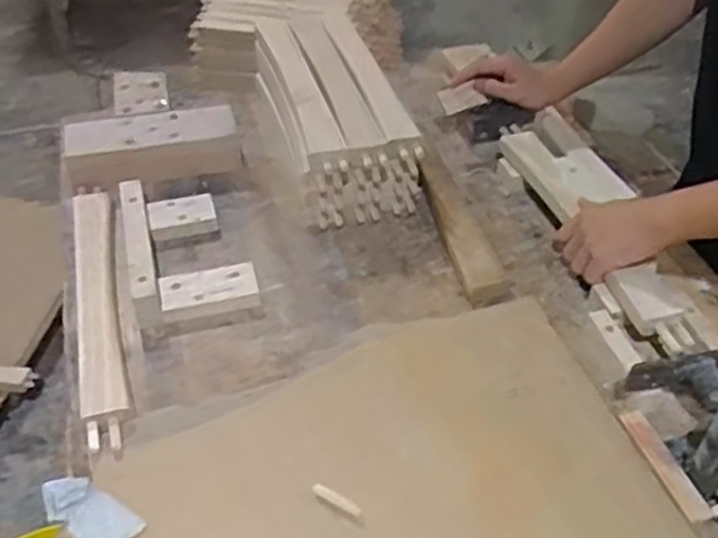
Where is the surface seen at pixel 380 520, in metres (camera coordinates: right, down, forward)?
(0.019, 0.224, 0.705)

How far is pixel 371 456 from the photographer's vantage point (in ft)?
2.49

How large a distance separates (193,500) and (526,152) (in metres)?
0.63

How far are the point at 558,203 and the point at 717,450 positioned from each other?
1.233 ft

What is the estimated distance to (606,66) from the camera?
1064 millimetres

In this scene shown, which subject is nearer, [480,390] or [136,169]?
[480,390]

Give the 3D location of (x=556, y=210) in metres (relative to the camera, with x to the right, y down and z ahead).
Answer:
(0.242, -0.072, 0.966)

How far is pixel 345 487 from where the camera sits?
736mm

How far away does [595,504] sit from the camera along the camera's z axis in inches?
28.42

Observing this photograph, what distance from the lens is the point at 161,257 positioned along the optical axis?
38.32 inches

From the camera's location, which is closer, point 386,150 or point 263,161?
point 386,150

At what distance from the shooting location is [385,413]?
2.630 ft

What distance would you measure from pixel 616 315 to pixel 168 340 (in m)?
0.50

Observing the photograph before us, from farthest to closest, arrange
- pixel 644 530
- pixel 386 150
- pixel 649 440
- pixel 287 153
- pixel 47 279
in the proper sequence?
pixel 47 279
pixel 287 153
pixel 386 150
pixel 649 440
pixel 644 530

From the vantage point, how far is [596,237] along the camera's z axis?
87.7 cm

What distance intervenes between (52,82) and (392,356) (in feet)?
6.90

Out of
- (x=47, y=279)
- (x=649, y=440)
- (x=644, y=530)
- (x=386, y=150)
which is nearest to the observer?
(x=644, y=530)

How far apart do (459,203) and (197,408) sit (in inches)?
17.31

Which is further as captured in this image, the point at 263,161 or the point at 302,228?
the point at 263,161

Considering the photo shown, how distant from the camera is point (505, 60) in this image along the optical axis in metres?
1.10

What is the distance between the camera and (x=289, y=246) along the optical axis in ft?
3.23

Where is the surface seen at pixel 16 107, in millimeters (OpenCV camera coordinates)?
(-1108, -521, 2559)

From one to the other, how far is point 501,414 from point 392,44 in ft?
5.52
